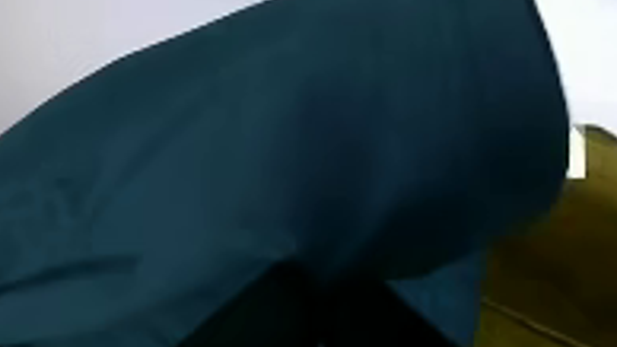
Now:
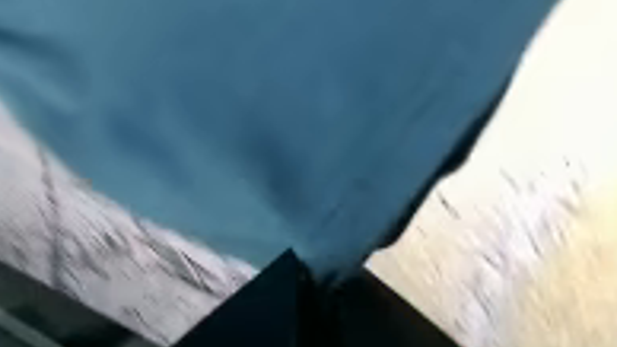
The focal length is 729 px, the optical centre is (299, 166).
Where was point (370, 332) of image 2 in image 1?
on the gripper
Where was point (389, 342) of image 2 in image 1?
on the gripper
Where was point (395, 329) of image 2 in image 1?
on the gripper
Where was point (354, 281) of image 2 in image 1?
on the gripper
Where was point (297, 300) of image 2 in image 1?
on the gripper
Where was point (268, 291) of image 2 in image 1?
on the gripper
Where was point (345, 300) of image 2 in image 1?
on the gripper
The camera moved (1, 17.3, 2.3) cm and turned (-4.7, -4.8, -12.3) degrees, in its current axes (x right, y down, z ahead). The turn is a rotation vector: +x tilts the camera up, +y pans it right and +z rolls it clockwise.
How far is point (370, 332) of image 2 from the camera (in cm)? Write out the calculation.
Same point in image 1: it moves with the camera, so can't triangulate
Depth ≈ 11.7 cm
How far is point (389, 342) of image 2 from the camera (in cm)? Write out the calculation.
Same point in image 1: it moves with the camera, so can't triangulate
Depth ≈ 11.3 cm
